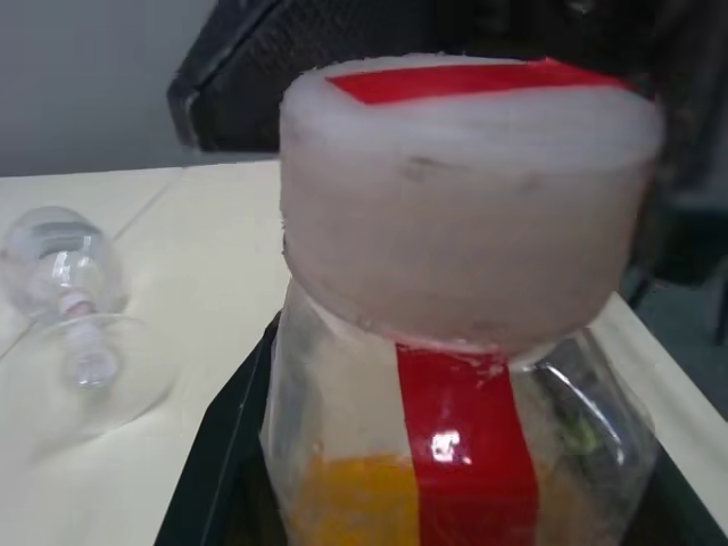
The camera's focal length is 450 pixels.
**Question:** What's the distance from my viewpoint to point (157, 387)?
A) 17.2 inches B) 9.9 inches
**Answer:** B) 9.9 inches

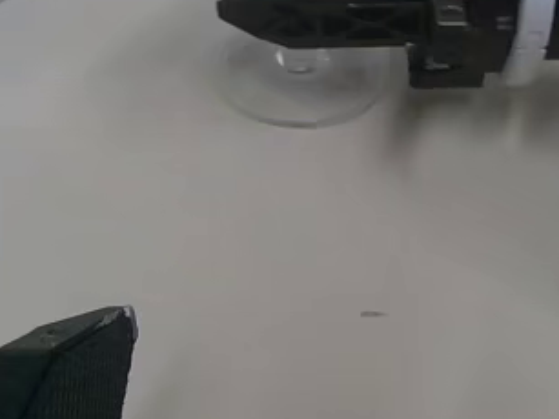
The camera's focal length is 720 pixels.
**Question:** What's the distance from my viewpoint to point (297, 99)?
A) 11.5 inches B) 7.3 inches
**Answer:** A) 11.5 inches

